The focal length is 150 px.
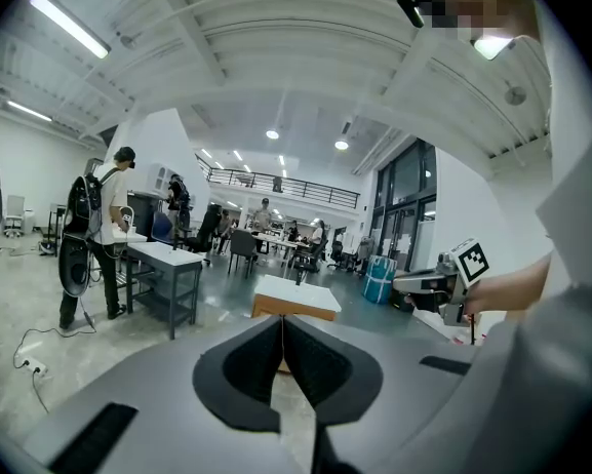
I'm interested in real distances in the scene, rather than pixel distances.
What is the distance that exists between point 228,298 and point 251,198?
542.9cm

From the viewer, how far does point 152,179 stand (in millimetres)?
2451

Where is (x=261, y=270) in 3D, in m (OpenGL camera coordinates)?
(-0.746, -0.721, -3.215)

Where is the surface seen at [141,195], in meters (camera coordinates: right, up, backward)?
(-2.161, 0.612, -1.534)

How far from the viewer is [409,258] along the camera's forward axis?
347.5 cm

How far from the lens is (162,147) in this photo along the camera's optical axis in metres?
2.463

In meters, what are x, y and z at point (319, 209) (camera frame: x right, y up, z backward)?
(1.007, 1.156, -6.513)

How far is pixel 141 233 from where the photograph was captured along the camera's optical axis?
5.175 feet

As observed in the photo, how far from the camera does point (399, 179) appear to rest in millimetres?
4687

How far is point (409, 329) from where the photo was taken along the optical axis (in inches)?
69.45

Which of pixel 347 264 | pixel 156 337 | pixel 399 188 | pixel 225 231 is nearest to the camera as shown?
pixel 156 337

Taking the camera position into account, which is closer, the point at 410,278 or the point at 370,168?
the point at 410,278

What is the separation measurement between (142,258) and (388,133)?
6.364m

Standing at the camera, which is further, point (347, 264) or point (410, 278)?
point (347, 264)

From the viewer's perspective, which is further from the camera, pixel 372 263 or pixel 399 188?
pixel 399 188

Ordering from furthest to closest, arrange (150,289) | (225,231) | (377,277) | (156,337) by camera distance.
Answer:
1. (225,231)
2. (377,277)
3. (150,289)
4. (156,337)

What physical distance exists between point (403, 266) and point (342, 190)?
13.776 feet

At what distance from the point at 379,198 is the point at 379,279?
443.7 centimetres

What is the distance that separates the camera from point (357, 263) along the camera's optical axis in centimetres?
584.5

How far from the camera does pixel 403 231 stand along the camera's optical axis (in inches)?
157.90

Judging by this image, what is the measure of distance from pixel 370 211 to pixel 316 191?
244.7 centimetres

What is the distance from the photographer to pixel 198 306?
1.341 metres

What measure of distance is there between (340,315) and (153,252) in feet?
7.722
